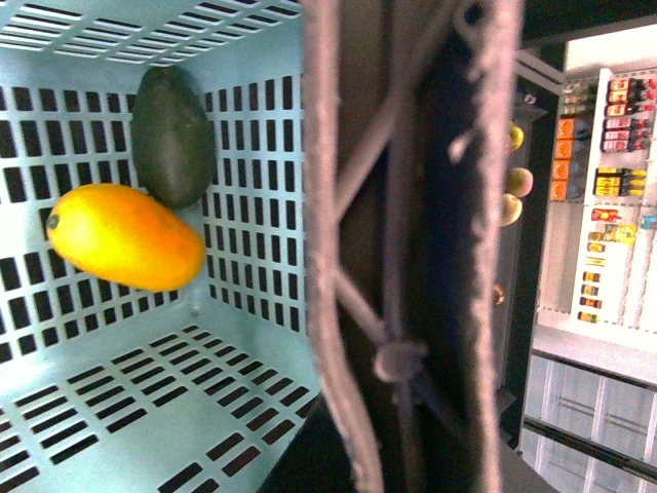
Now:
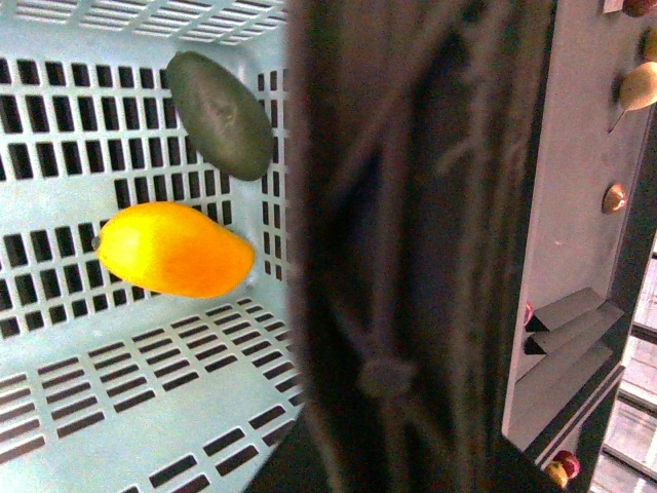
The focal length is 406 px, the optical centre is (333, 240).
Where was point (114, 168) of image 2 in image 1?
hidden
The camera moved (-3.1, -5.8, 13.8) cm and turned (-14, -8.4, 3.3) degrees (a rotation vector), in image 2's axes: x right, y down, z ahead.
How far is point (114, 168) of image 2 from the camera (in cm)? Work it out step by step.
Match in image 1: hidden, so can't triangulate
Estimated depth ≈ 27.4 cm
